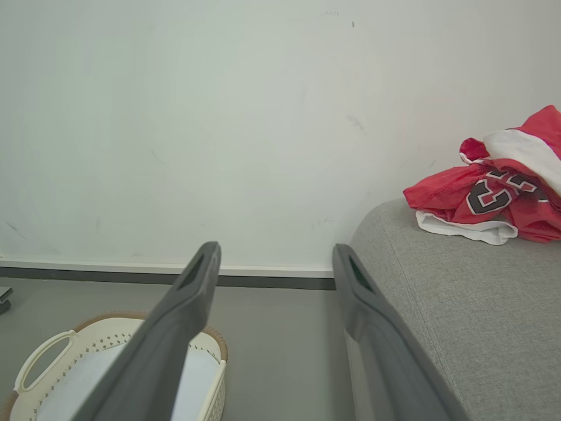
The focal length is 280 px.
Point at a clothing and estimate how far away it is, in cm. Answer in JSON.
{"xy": [537, 180], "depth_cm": 27.2}
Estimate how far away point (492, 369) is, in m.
0.214
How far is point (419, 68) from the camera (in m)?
0.494
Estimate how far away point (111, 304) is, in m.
0.759
